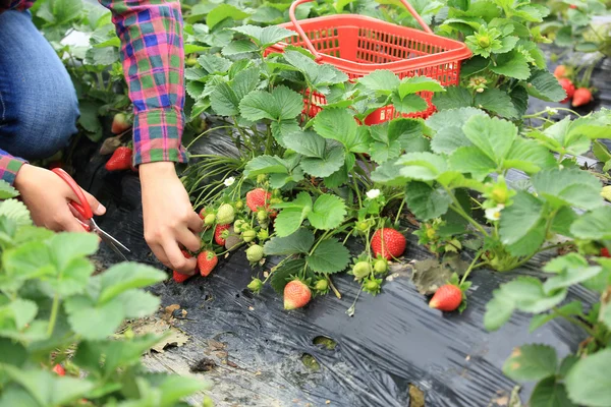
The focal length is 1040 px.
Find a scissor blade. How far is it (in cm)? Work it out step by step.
Location: (108, 237)
Edge pixels: (91, 222), (129, 252)
Size in the image = sqrt((129 - 91)^2 + (252 - 222)^2) = 48 px
Physical size ≈ 6.4 cm
Depth = focal length * physical size / size in the image = 1040 * 6.4 / 48 = 138.7 cm
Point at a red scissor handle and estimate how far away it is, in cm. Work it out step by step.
Location: (79, 196)
Edge pixels: (60, 168), (89, 229)
Size in the image = sqrt((89 - 60)^2 + (229 - 168)^2) = 68 px
Physical size ≈ 8.3 cm
Depth = focal length * physical size / size in the image = 1040 * 8.3 / 68 = 126.9 cm
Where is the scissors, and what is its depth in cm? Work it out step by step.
Location: (89, 215)
Edge pixels: (55, 168), (125, 260)
Size in the image = sqrt((125 - 55)^2 + (260 - 168)^2) = 116 px
Physical size ≈ 14.4 cm
Depth = focal length * physical size / size in the image = 1040 * 14.4 / 116 = 129.1 cm
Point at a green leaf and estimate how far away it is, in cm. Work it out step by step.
Location: (568, 187)
Edge pixels: (532, 180), (601, 196)
Size in the image = sqrt((601 - 532)^2 + (196 - 180)^2) = 71 px
Physical size ≈ 7.2 cm
Depth = focal length * physical size / size in the image = 1040 * 7.2 / 71 = 105.5 cm
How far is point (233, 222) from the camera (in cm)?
135.1
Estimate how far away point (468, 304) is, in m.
1.137
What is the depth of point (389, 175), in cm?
114.6
